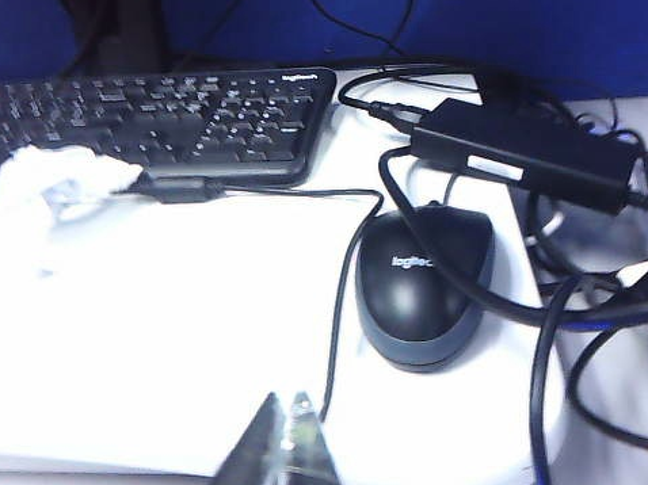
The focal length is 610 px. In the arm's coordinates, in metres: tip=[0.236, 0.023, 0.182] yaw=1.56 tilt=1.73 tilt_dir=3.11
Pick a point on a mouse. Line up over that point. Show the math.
Mouse: at (419, 286)
Spot straight below the gripper: below the picture
Error right in the picture ≈ 0.027 m
Error up in the picture ≈ 0.142 m
Picture right, in the arm's axes = (cos(yaw), sin(yaw)) = (cos(1.56), sin(1.56)) = (0.011, 1.000)
Picture up, in the arm's axes = (-sin(yaw), cos(yaw)) = (-1.000, 0.011)
Move = error right × picture right + error up × picture up = 0.027 × (0.011, 1.000) + 0.142 × (-1.000, 0.011) = (-0.142, 0.029) m
Target = tip + move = (0.236, 0.023) + (-0.142, 0.029) = (0.094, 0.052) m
Length of the move = √((-0.142)² + 0.029²) = 0.145 m
Already lined up (within 0.02 m)? 0.145 ≥ 0.02, so no
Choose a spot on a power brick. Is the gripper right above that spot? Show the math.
Power brick: at (532, 153)
Spot straight below the gripper: below the picture
Error right in the picture ≈ 0.106 m
Error up in the picture ≈ 0.273 m
Picture right, in the arm's axes = (cos(yaw), sin(yaw)) = (cos(1.56), sin(1.56)) = (0.011, 1.000)
Picture up, in the arm's axes = (-sin(yaw), cos(yaw)) = (-1.000, 0.011)
Move = error right × picture right + error up × picture up = 0.106 × (0.011, 1.000) + 0.273 × (-1.000, 0.011) = (-0.272, 0.109) m
Target = tip + move = (0.236, 0.023) + (-0.272, 0.109) = (-0.036, 0.132) m
Length of the move = √((-0.272)² + 0.109²) = 0.293 m
Lined up (within 0.02 m)? 0.293 ≥ 0.02, so no
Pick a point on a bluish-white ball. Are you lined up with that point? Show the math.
Bluish-white ball: at (57, 183)
Spot straight below the gripper: below the picture
Error right in the picture ≈ -0.183 m
Error up in the picture ≈ 0.268 m
Picture right, in the arm's axes = (cos(yaw), sin(yaw)) = (cos(1.56), sin(1.56)) = (0.011, 1.000)
Picture up, in the arm's axes = (-sin(yaw), cos(yaw)) = (-1.000, 0.011)
Move = error right × picture right + error up × picture up = -0.183 × (0.011, 1.000) + 0.268 × (-1.000, 0.011) = (-0.270, -0.180) m
Target = tip + move = (0.236, 0.023) + (-0.270, -0.180) = (-0.034, -0.157) m
Length of the move = √((-0.270)² + (-0.180)²) = 0.324 m
Lined up (within 0.02 m)? 0.324 ≥ 0.02, so no
